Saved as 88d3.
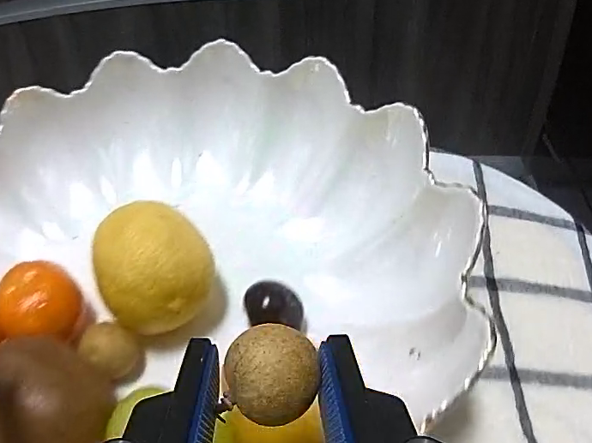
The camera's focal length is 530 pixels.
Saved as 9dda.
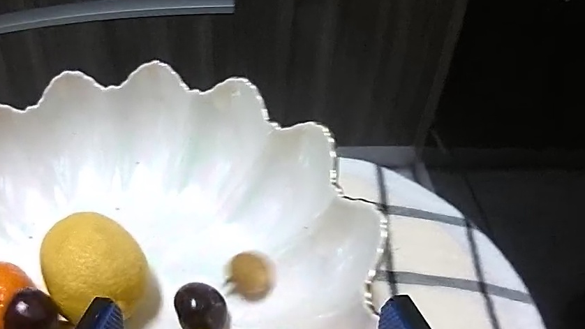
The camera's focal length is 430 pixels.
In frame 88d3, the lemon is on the left.
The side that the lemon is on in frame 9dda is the left.
